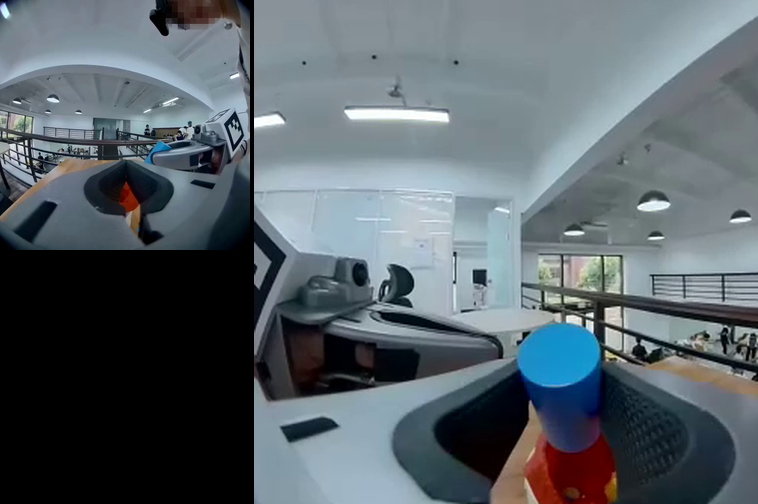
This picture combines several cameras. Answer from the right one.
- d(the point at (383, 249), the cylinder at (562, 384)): 389.7 cm
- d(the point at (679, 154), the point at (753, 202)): 282.5 cm
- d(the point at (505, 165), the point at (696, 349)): 372.4 cm
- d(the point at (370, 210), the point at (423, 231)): 92.3 cm
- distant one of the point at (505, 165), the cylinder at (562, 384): the point at (505, 165)
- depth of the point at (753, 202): 363.1 cm
